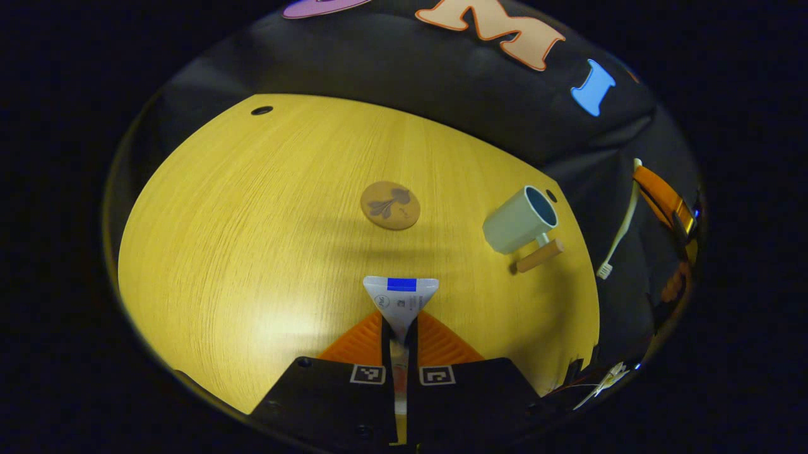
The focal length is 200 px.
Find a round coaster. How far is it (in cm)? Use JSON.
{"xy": [391, 207], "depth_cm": 28.1}
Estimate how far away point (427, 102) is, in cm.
42.2
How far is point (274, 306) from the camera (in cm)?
15.9
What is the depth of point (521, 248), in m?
0.34
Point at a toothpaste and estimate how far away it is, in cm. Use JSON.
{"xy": [399, 295], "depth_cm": 11.0}
